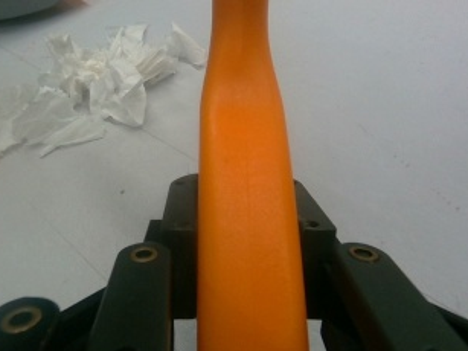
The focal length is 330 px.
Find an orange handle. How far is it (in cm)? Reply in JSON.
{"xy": [252, 331], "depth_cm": 6.6}
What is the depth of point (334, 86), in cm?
25.0
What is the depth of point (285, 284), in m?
0.07
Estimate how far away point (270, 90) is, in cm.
9.3
